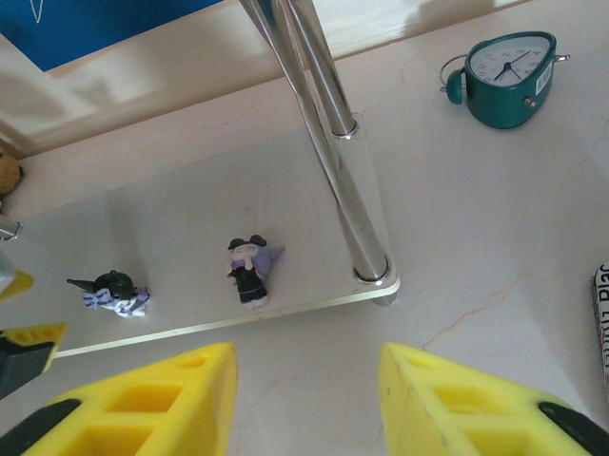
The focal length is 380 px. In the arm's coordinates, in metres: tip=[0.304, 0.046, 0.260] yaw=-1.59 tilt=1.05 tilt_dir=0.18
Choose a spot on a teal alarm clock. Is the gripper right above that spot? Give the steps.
Teal alarm clock: pixel (508, 70)
Spot straight below the gripper: (408, 425)
Gap right in the image ≈ 0.144 m
Gap up in the image ≈ 0.304 m
Image right, in the arm's axes = (cos(yaw), sin(yaw)) = (cos(-1.59), sin(-1.59)) = (-0.019, -1.000)
Image up, in the arm's axes = (-sin(yaw), cos(yaw)) = (1.000, -0.019)
Move = gap right × image right + gap up × image up = 0.144 × (-0.019, -1.000) + 0.304 × (1.000, -0.019) = (0.301, -0.150) m
Goal = tip + move = (0.304, 0.046) + (0.301, -0.150) = (0.605, -0.104) m
Length of the move = √(0.301² + (-0.150)²) = 0.336 m
Lined up (within 0.02 m)? 0.336 ≥ 0.02, so no
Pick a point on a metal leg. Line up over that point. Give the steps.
Metal leg: pixel (347, 192)
Spot straight below the gripper: (408, 425)
Gap right in the image ≈ 0.000 m
Gap up in the image ≈ 0.100 m
Image right, in the arm's axes = (cos(yaw), sin(yaw)) = (cos(-1.59), sin(-1.59)) = (-0.019, -1.000)
Image up, in the arm's axes = (-sin(yaw), cos(yaw)) = (1.000, -0.019)
Move = gap right × image right + gap up × image up = 0.000 × (-0.019, -1.000) + 0.100 × (1.000, -0.019) = (0.100, -0.002) m
Goal = tip + move = (0.304, 0.046) + (0.100, -0.002) = (0.404, 0.044) m
Length of the move = √(0.100² + (-0.002)²) = 0.100 m
Lined up to begin with (within 0.02 m)? 0.100 ≥ 0.02, so no
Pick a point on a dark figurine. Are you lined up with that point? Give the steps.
Dark figurine: pixel (250, 261)
Spot straight below the gripper: (408, 425)
Gap right in the image ≈ -0.098 m
Gap up in the image ≈ 0.112 m
Image right, in the arm's axes = (cos(yaw), sin(yaw)) = (cos(-1.59), sin(-1.59)) = (-0.019, -1.000)
Image up, in the arm's axes = (-sin(yaw), cos(yaw)) = (1.000, -0.019)
Move = gap right × image right + gap up × image up = -0.098 × (-0.019, -1.000) + 0.112 × (1.000, -0.019) = (0.114, 0.096) m
Goal = tip + move = (0.304, 0.046) + (0.114, 0.096) = (0.418, 0.142) m
Length of the move = √(0.114² + 0.096²) = 0.149 m
Lined up (within 0.02 m)? 0.149 ≥ 0.02, so no
